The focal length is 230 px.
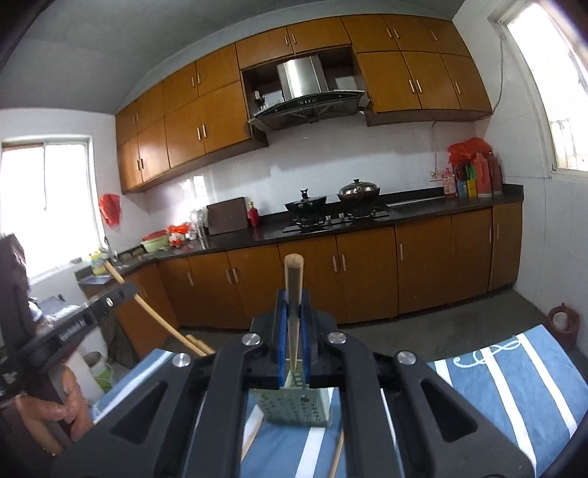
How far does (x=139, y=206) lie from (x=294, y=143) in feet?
6.087

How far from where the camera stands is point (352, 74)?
5.047ft

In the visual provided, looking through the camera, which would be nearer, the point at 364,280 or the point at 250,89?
the point at 364,280

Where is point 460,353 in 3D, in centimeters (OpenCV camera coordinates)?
(97.3, 66.3, 91.8)

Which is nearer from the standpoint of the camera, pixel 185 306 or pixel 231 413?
pixel 231 413

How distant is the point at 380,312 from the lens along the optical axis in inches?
56.54

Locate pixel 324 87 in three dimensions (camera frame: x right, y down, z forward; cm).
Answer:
(23.1, -111.2, 137.2)

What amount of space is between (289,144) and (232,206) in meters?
0.748

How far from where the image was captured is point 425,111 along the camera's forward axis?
125.5 cm

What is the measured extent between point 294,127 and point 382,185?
89.5 cm

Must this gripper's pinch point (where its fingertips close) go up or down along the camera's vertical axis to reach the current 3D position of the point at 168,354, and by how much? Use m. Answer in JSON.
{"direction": "down", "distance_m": 0.336}

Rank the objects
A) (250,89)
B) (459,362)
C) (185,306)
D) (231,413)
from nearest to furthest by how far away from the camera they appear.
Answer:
(231,413) → (459,362) → (250,89) → (185,306)

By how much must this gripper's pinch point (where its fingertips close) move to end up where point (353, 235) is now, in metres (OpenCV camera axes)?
(0.367, -0.062, 1.213)

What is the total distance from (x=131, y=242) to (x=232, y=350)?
2.566 m

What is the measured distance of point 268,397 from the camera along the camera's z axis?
30.4 centimetres

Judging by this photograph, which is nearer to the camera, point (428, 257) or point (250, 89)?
point (428, 257)

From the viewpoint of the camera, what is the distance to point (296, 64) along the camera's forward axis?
4.397 feet

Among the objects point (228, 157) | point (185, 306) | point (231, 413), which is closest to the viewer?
point (231, 413)

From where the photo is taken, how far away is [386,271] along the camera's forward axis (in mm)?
1357

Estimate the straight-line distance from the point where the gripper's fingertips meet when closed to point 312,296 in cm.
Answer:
141.5

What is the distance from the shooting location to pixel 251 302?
159.5 centimetres

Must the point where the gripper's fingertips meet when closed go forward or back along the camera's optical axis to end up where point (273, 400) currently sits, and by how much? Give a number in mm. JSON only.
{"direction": "forward", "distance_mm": 176}

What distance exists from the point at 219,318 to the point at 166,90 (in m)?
2.122

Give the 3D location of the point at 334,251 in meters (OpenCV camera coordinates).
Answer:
(0.255, 0.074, 1.389)

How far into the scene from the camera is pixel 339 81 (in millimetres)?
1588

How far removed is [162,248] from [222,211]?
72.6 centimetres

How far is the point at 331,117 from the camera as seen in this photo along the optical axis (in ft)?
5.456
